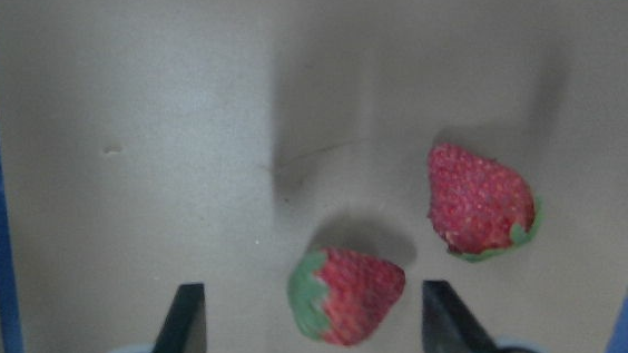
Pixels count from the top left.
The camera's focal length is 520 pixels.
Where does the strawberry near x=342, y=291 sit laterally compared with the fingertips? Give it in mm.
10 mm right.

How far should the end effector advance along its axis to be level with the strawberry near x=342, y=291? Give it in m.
0.007 m.

